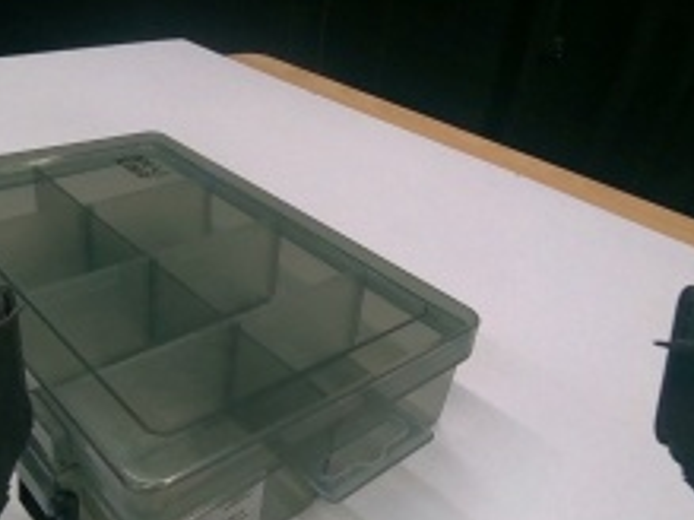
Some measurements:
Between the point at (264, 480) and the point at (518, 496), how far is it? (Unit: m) Straight line: 0.095 m.
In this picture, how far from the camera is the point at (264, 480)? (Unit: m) Around 0.181 m.
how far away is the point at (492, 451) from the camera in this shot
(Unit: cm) The camera is 24.8 cm from the point at (492, 451).
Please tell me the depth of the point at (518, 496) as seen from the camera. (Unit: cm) Roughly 23.2 cm.
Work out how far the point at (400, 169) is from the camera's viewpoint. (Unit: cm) Close to 47.1 cm.
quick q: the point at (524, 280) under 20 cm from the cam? Nope
